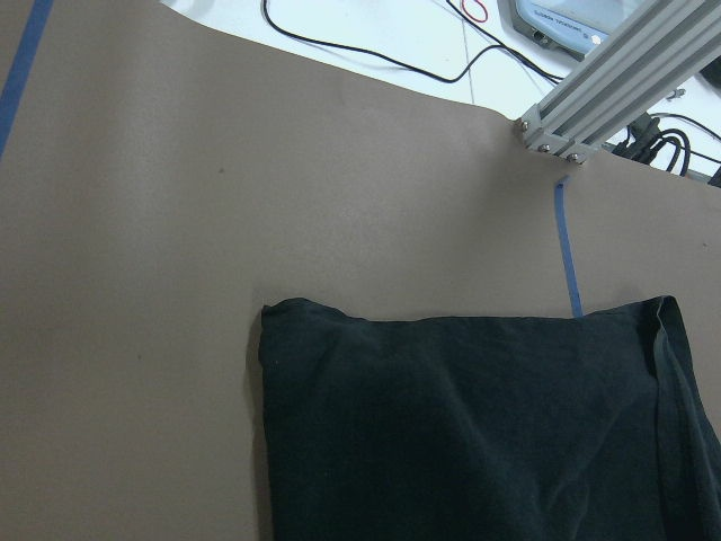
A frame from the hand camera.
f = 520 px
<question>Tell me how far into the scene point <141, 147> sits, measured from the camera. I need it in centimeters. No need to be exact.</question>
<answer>Roughly 31 centimeters.</answer>
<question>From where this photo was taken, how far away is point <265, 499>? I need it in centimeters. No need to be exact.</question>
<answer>Roughly 27 centimeters.</answer>
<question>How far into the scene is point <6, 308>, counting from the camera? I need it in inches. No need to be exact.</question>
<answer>Roughly 10 inches.</answer>
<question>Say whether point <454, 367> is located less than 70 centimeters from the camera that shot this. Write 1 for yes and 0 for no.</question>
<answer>1</answer>
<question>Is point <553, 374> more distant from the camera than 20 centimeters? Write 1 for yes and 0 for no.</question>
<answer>1</answer>
